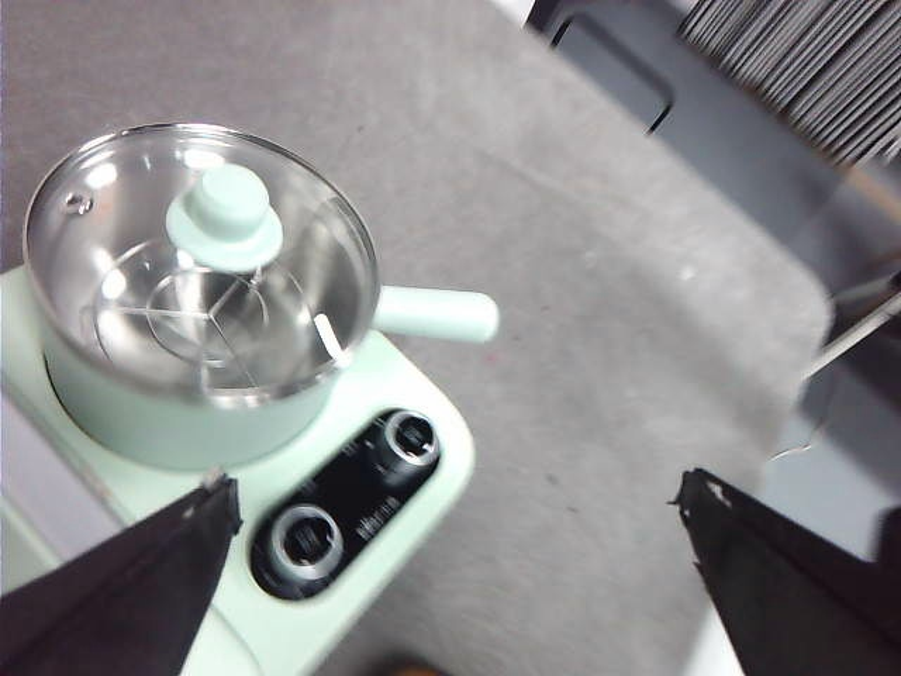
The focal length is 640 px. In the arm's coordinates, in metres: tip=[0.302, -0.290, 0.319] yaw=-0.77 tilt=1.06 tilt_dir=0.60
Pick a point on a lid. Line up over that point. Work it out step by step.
Lid: pixel (199, 261)
Spot straight below the gripper: below the image
Error right in the image ≈ -0.080 m
Error up in the image ≈ 0.146 m
Image right, in the arm's axes = (cos(yaw), sin(yaw)) = (cos(-0.77), sin(-0.77)) = (0.718, -0.696)
Image up, in the arm's axes = (-sin(yaw), cos(yaw)) = (0.696, 0.718)
Move = error right · image right + error up · image up = -0.080 · (0.718, -0.696) + 0.146 · (0.696, 0.718) = (0.044, 0.161) m
Target = tip + move = (0.302, -0.290) + (0.044, 0.161) = (0.346, -0.129) m
Length of the move = √(0.044² + 0.161²) = 0.167 m
Lined up before the move (within 0.02 m)? 0.167 ≥ 0.02, so no
